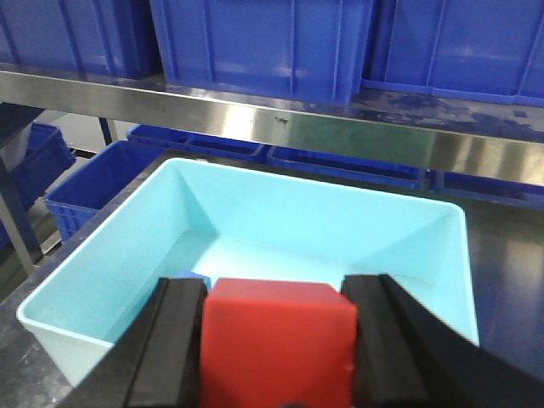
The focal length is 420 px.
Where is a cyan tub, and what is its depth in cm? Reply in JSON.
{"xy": [280, 212], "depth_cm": 46.9}
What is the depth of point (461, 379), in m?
0.07
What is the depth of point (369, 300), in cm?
9.8
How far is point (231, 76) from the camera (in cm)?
65.3
